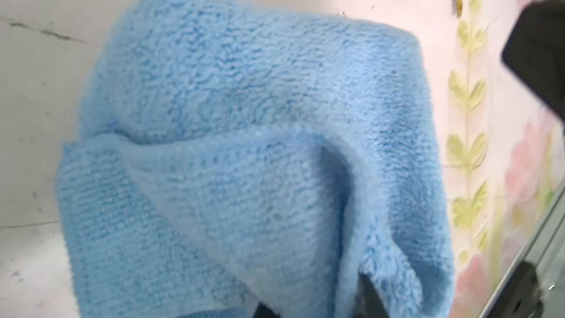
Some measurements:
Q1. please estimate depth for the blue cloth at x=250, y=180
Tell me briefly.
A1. Somewhere near 0.075 meters.

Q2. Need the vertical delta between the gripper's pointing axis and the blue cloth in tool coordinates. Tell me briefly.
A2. Target offset 0.041 meters up.

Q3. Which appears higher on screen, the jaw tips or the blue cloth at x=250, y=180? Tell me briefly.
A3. The blue cloth at x=250, y=180 is higher in the picture.

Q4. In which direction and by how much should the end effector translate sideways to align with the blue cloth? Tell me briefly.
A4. Approximately 0.016 meters to the left.

